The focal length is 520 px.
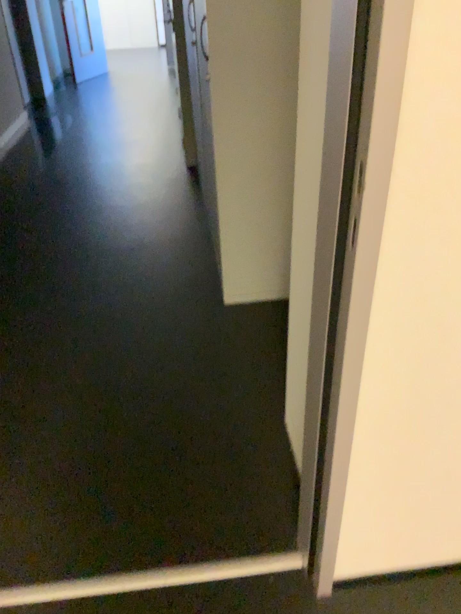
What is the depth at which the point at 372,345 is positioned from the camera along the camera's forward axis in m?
0.86

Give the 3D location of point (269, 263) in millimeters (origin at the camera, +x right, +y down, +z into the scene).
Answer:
(175, -163, 2301)

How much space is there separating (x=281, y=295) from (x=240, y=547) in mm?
1263

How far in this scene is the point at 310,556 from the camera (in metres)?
1.21

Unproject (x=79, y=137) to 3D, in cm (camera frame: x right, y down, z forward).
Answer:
(-144, -157, 495)

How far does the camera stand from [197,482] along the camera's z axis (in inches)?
61.1

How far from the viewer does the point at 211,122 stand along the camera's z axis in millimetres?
1957

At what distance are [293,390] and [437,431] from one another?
37 centimetres

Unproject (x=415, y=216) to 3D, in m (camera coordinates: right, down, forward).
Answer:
(0.27, -0.12, 0.74)

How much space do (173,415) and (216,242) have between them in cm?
85

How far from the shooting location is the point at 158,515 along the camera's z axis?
1456 mm

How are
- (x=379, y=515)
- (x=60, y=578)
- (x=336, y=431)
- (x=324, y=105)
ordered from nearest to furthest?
(x=324, y=105), (x=336, y=431), (x=379, y=515), (x=60, y=578)

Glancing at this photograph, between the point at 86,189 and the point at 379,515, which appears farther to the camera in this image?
the point at 86,189

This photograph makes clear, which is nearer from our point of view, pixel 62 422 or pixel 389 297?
pixel 389 297

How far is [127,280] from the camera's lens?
8.52ft

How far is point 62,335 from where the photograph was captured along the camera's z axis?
2227mm

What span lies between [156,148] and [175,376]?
3.20 metres

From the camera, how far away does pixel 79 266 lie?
8.98 feet

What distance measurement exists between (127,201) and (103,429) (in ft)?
7.03

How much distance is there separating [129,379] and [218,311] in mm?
554

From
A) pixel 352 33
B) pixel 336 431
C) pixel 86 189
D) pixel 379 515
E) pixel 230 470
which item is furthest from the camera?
pixel 86 189

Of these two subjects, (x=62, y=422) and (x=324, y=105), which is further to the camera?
(x=62, y=422)

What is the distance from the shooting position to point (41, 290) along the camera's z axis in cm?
254
